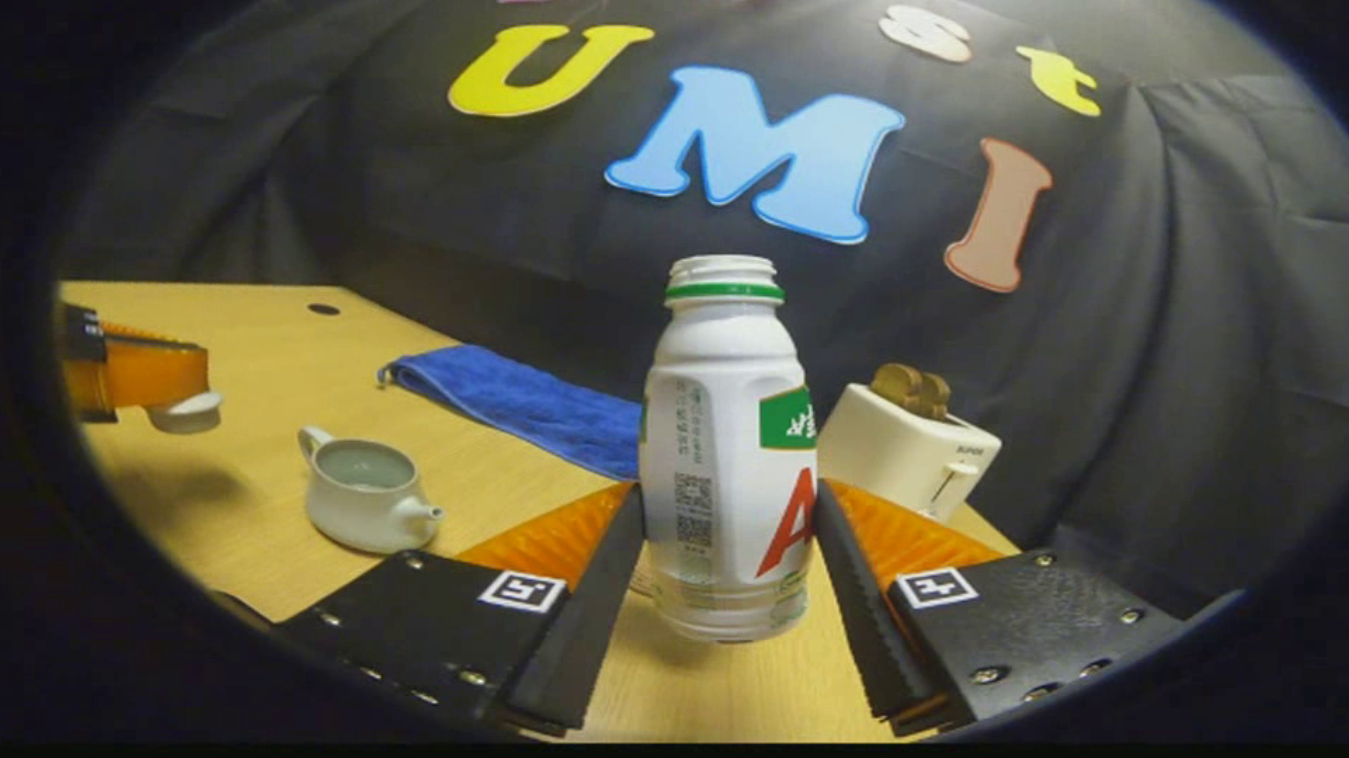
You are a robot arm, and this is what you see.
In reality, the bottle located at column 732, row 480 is 5 cm wide.
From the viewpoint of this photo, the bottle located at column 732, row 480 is 12 cm away.
